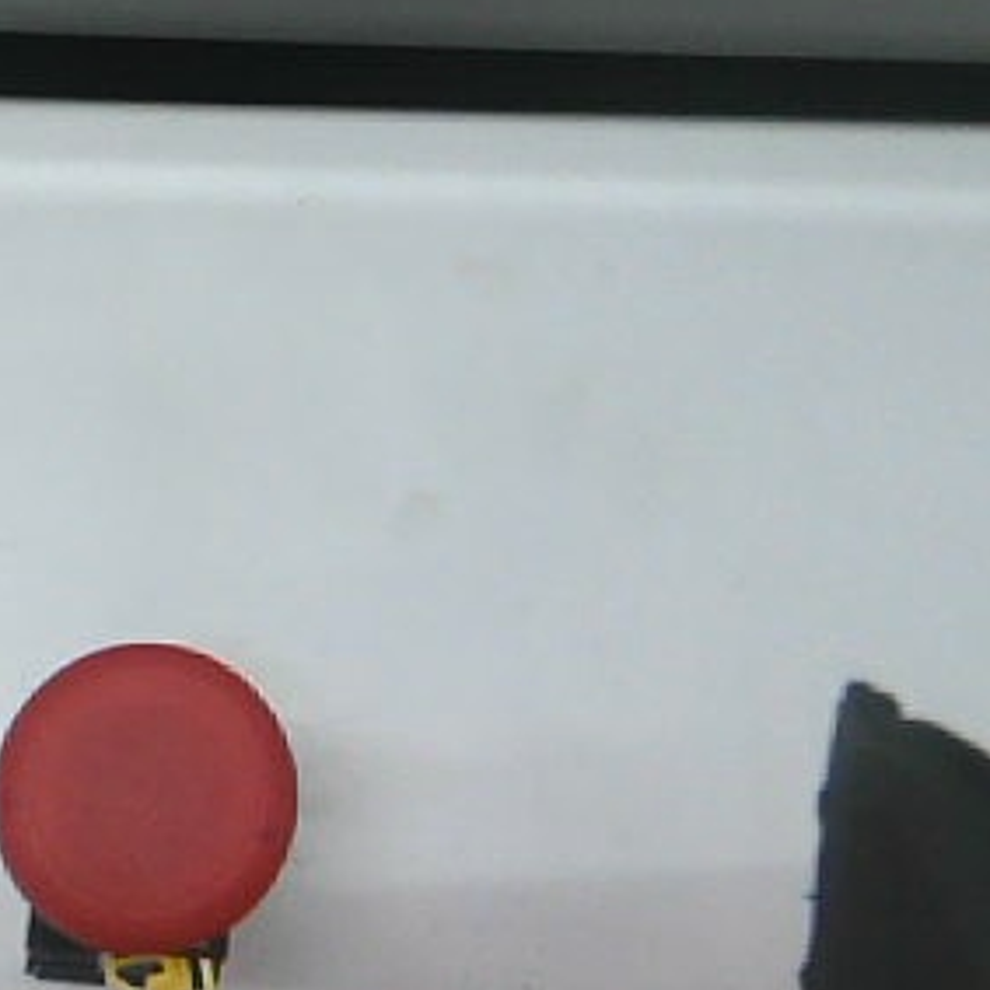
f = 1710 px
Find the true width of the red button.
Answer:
3.8 cm
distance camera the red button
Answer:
21.4 cm
